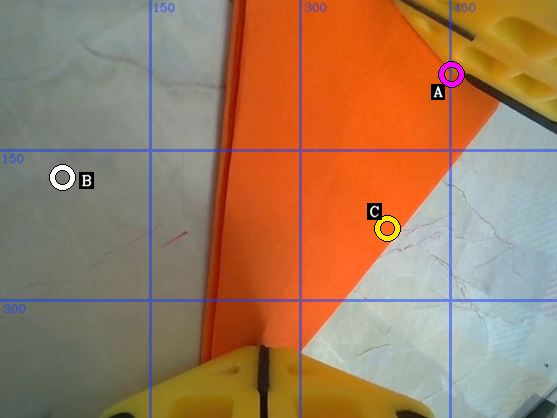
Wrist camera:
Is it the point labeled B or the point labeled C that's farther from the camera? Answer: The point labeled C
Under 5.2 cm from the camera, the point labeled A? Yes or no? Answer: No
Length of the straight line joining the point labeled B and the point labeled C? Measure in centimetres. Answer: About 8.6 cm
